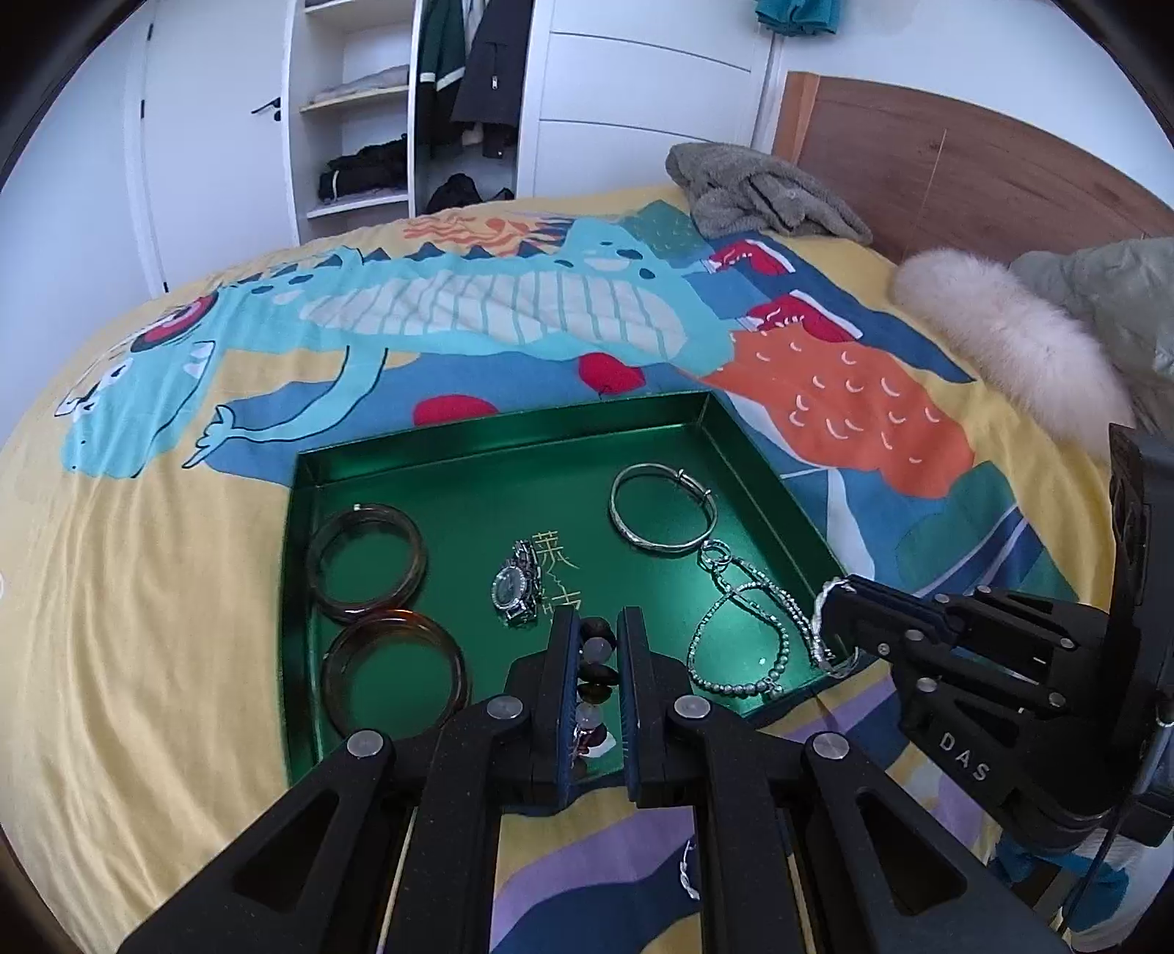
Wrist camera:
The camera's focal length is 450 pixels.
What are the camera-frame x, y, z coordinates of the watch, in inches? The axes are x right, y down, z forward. -1.6, 1.7, 8.9
